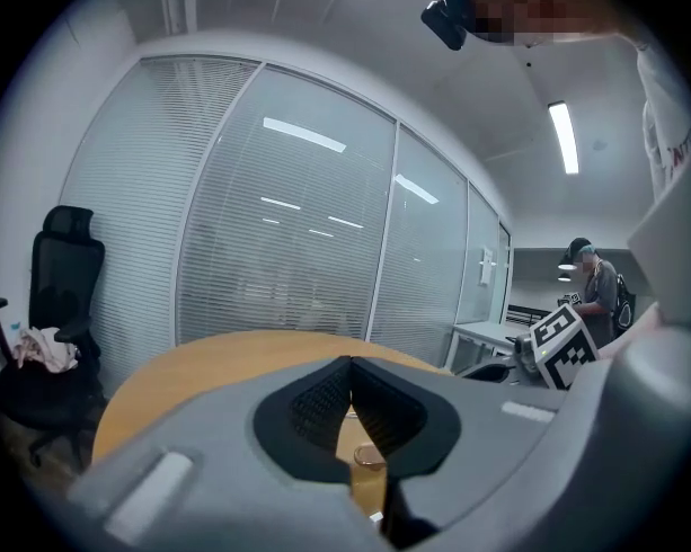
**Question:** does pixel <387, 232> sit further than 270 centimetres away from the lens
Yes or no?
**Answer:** no

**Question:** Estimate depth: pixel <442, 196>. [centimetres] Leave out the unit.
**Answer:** 136.1

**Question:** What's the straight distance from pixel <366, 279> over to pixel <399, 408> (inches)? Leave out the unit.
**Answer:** 39.6

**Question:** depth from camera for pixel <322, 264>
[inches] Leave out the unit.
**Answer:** 37.0

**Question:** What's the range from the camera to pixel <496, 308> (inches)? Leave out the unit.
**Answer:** 88.6

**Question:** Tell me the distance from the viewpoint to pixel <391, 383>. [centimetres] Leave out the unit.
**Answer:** 7.3

